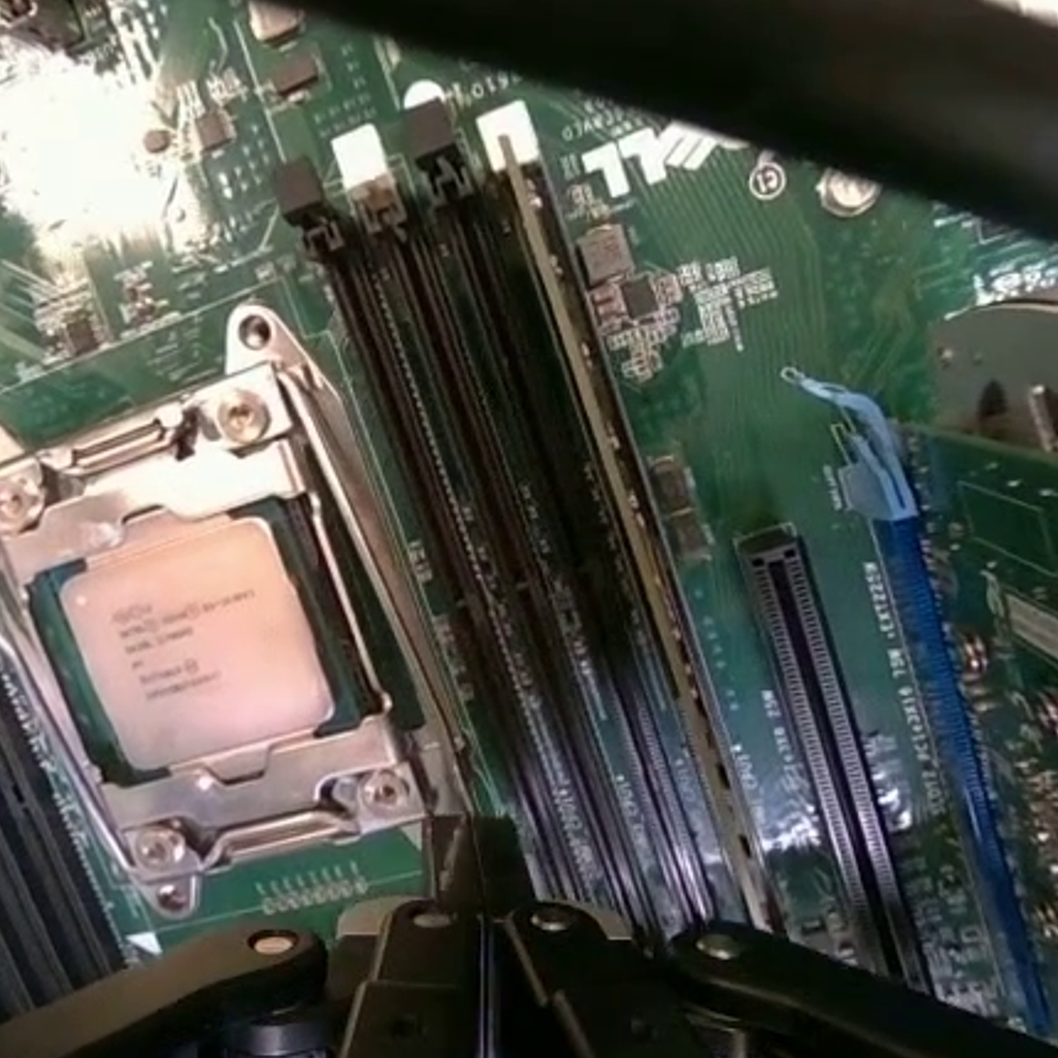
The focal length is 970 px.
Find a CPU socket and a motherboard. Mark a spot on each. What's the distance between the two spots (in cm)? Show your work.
CPU socket: pixel (188, 573), depth: about 16.6 cm
Motherboard: pixel (260, 435), depth: about 16.0 cm
Offset across the image: about 2.6 cm
Depth offset = 16.6 - 16.0 = 0.6 cm
Straight-line distance = sqrt(offset across the image^2 + depth offset^2) = sqrt(2.6^2 + 0.6^2) = 2.7 cm
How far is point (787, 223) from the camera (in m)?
0.14
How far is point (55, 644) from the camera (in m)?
0.18
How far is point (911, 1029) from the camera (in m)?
0.08
